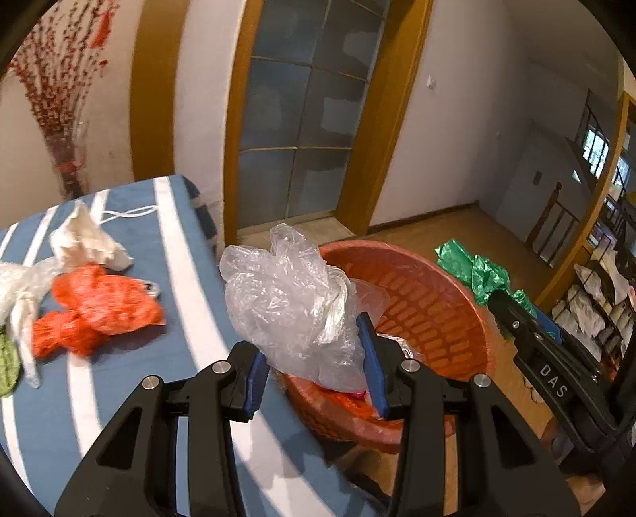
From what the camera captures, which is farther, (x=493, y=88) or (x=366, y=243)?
(x=493, y=88)

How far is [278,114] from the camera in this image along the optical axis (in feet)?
3.708

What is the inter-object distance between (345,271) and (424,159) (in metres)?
1.726

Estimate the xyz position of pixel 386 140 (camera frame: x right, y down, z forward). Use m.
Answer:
(0.416, -0.713, 1.325)

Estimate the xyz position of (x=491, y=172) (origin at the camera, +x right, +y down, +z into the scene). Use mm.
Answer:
(2641, -1309, 2866)

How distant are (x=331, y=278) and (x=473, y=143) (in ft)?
9.200

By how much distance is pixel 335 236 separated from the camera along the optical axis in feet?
5.597

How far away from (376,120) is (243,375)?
62.63 inches

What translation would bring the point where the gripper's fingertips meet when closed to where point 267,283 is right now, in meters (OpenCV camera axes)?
(-0.020, -0.025, -0.032)

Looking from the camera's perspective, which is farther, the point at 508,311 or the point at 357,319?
the point at 508,311

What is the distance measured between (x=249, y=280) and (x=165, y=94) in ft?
2.722

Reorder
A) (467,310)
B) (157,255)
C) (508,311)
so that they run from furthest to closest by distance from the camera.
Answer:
(467,310)
(157,255)
(508,311)

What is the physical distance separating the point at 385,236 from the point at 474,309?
1612 millimetres

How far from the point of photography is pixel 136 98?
0.483 metres

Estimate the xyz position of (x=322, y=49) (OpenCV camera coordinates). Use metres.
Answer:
(0.029, -1.137, 0.972)

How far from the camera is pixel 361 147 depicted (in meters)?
1.490

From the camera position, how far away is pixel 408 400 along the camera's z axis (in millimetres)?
63

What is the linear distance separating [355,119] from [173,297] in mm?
1594

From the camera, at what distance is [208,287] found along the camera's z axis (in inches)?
8.97

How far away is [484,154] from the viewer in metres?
2.347

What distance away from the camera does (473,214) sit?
2922 mm

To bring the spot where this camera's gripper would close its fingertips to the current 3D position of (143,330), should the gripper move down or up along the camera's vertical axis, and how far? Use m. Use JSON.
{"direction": "down", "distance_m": 0.029}

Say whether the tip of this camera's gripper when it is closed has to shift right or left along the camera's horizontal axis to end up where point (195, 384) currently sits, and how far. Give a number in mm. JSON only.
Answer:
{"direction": "left", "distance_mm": 39}

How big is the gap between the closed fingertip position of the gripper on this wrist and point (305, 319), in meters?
0.040

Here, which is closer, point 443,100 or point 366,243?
point 366,243

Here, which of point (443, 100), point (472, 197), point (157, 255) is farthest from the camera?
point (472, 197)

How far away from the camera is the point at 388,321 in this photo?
417 mm
